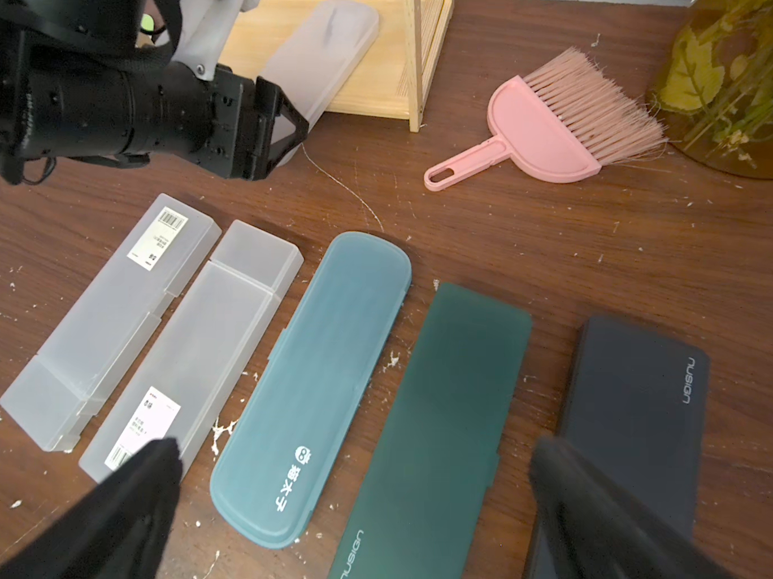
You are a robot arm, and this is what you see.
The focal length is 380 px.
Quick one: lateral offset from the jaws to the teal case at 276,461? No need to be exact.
Left 2 inches.
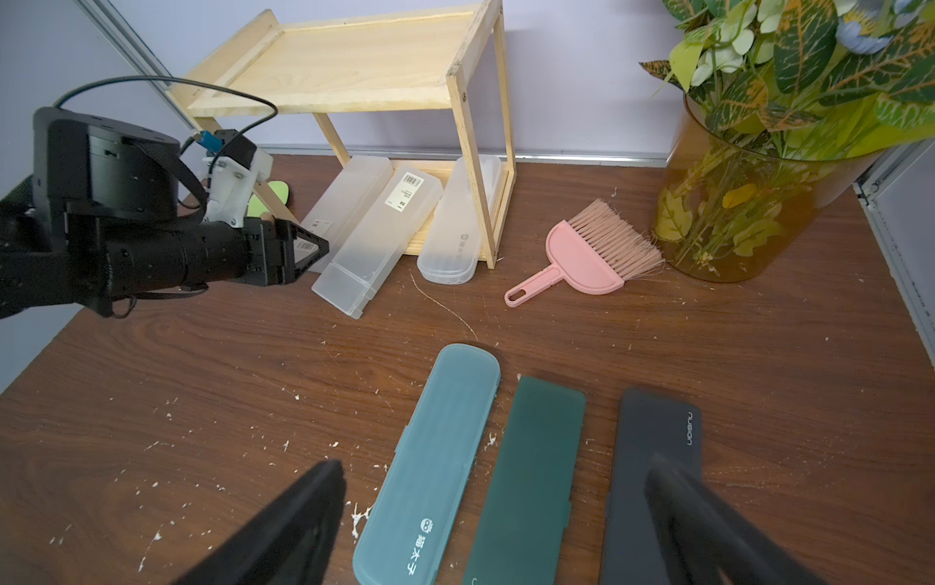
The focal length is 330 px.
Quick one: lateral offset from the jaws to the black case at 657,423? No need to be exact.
Right 6 inches.
